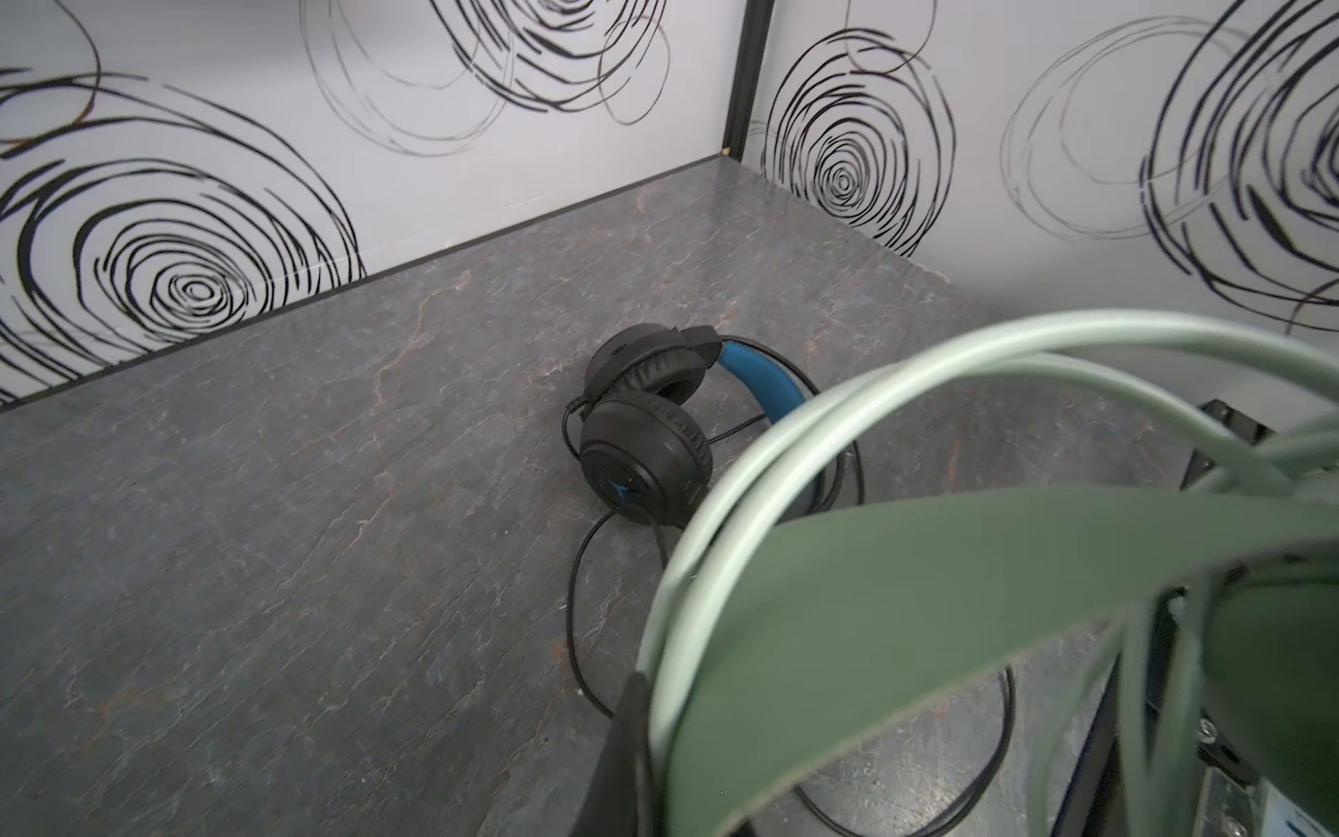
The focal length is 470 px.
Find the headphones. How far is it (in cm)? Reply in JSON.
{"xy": [644, 455], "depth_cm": 30.6}
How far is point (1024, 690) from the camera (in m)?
0.326
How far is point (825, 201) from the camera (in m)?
0.766
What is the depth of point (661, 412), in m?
0.316
